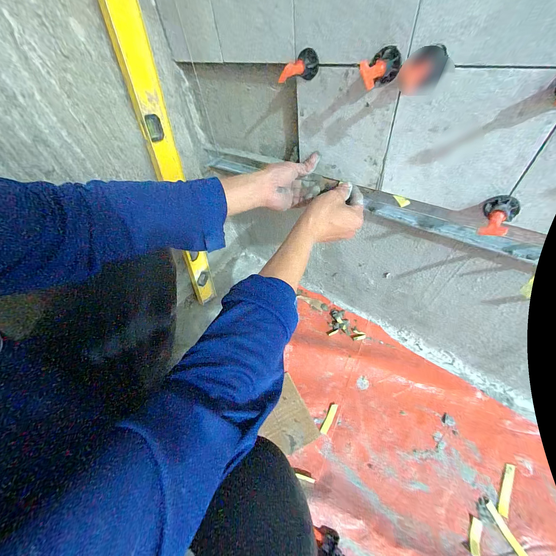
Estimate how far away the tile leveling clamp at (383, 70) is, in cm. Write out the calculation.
Opposite edges: (362, 80), (401, 55)
Actual span ≈ 5.0 cm
Apparent span = √((401 − 362)² + (80 − 55)²) = 46 px
Focal length ≈ 240 px
Depth = focal length × actual span ÷ apparent span = 240 × 5.0 ÷ 46 = 26.1 cm
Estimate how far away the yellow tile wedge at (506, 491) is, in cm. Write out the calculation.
Opposite edges: (510, 464), (502, 516)
Actual span ≈ 8.9 cm
Apparent span = √((510 − 502)² + (516 − 464)²) = 53 px
Depth = focal length × actual span ÷ apparent span = 240 × 8.9 ÷ 53 = 40.3 cm
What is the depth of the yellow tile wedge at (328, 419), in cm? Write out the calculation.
Opposite edges: (336, 403), (322, 434)
Actual span ≈ 7.1 cm
Apparent span = √((336 − 322)² + (434 − 403)²) = 34 px
Depth = focal length × actual span ÷ apparent span = 240 × 7.1 ÷ 34 = 50.1 cm
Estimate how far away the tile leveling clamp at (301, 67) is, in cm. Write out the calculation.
Opposite edges: (279, 83), (315, 51)
Actual span ≈ 6.3 cm
Apparent span = √((315 − 279)² + (83 − 51)²) = 48 px
Depth = focal length × actual span ÷ apparent span = 240 × 6.3 ÷ 48 = 31.5 cm
